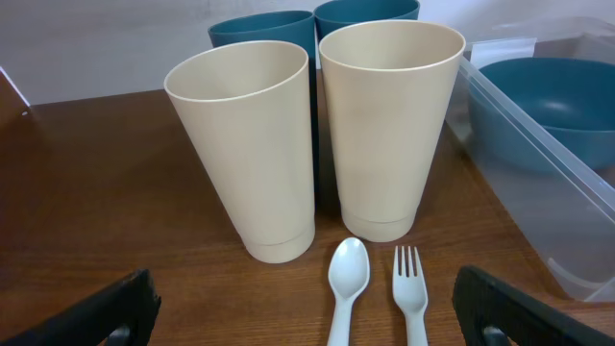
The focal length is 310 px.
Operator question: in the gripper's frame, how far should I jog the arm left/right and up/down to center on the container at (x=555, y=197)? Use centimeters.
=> right 16.3cm, down 3.1cm
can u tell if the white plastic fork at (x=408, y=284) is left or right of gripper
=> right
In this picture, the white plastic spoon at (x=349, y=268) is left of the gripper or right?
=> right
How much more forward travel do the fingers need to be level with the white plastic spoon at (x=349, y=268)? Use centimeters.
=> 12.6cm
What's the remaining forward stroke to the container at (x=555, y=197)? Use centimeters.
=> 10.5cm
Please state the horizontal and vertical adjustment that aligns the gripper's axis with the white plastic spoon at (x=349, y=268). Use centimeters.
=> right 3.4cm, down 11.1cm
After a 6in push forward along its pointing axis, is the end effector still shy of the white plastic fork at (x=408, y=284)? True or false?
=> false
